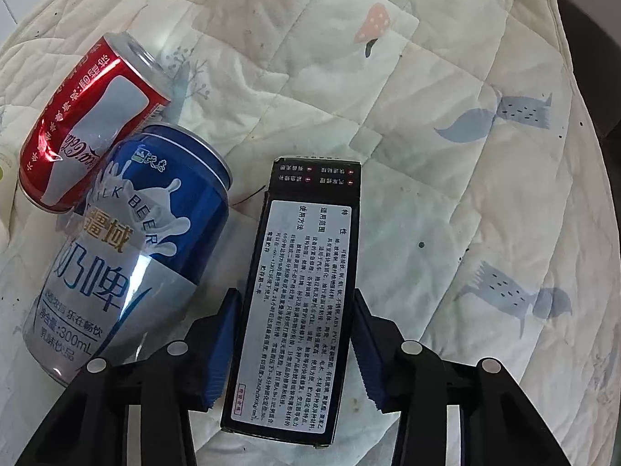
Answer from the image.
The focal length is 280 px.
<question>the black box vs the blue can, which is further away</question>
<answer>the black box</answer>
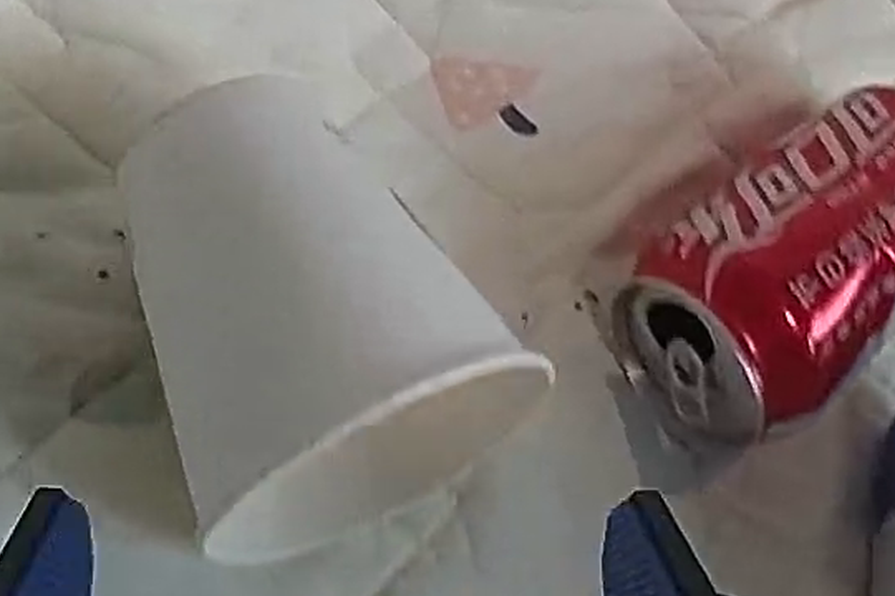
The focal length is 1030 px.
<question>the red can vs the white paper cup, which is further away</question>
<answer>the red can</answer>
